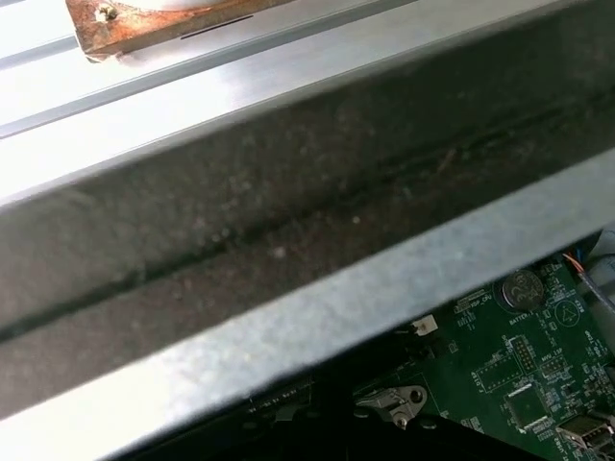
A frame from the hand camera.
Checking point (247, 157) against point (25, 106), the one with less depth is point (247, 157).
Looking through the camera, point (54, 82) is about 21cm away.
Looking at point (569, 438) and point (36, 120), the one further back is point (36, 120).
